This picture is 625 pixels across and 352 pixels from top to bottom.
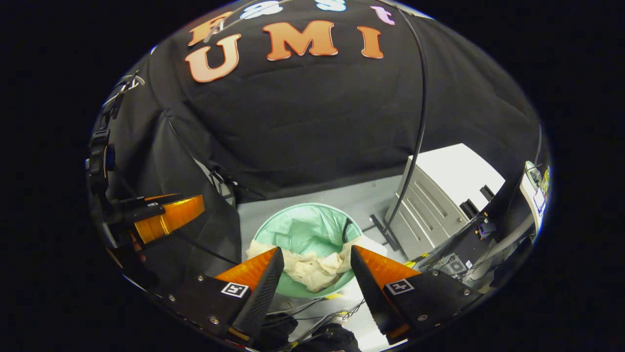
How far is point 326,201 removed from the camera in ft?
3.662

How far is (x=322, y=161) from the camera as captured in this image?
999mm

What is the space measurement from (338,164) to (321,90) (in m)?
0.551

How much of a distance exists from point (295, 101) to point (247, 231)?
3.361 ft

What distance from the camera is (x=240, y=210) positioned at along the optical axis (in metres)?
1.169

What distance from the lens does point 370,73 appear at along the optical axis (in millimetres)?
643

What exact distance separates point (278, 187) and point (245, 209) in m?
0.360

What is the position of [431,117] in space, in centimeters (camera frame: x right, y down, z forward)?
(93.2, -55.7, 88.1)

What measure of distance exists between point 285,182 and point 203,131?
0.674 m

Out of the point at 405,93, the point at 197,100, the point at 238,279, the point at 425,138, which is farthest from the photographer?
the point at 425,138

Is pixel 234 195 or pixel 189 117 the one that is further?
pixel 234 195

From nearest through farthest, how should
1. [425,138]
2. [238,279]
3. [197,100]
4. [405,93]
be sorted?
[238,279] < [197,100] < [405,93] < [425,138]

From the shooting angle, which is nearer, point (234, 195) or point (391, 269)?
point (391, 269)

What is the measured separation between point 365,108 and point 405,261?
43.11 inches

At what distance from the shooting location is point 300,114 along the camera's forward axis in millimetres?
766

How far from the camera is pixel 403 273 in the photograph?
7.4 centimetres

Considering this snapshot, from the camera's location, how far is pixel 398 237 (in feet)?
2.701

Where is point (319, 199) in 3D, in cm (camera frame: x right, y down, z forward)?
(4.1, 16.3, 114.0)

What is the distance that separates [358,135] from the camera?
0.898 meters

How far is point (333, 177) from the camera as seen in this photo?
44.19 inches

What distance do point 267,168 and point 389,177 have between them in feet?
3.083

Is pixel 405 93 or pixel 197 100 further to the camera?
pixel 405 93

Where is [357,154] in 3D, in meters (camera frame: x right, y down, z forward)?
(0.291, -0.192, 0.998)
